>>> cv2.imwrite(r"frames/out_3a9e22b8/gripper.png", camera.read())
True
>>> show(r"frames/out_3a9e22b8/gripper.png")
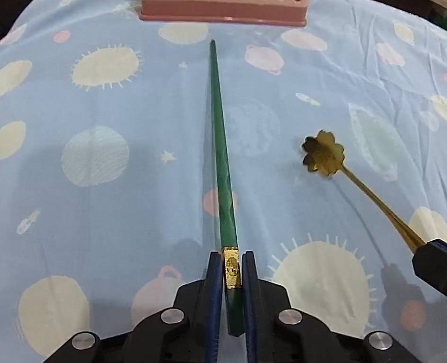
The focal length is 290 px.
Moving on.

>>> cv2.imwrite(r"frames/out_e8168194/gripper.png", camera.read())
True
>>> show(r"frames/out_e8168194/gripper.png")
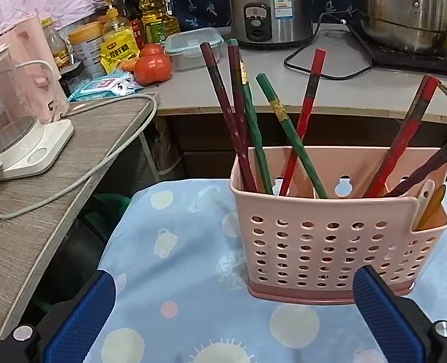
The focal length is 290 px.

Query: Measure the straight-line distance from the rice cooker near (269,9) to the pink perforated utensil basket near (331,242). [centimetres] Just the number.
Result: 65
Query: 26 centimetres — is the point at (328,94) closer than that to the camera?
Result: no
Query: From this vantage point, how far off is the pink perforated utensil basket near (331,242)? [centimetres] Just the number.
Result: 21
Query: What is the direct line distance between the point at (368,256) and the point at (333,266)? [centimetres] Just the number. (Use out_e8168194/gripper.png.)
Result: 3
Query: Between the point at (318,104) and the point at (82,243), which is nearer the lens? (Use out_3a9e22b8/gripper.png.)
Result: point at (82,243)
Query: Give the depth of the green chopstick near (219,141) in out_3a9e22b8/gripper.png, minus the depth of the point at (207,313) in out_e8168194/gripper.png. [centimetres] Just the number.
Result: -11
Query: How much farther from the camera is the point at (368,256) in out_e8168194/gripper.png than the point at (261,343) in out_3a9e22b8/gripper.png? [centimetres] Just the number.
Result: 14
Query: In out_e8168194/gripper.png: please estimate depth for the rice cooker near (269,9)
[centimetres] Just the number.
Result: 65
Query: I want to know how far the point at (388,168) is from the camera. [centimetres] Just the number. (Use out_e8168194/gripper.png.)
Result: 21
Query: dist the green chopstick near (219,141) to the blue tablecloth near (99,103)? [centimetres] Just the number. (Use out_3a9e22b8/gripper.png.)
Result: 10
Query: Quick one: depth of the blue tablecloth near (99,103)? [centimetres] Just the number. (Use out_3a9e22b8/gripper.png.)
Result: 20
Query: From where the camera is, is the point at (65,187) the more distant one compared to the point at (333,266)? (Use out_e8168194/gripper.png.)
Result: yes
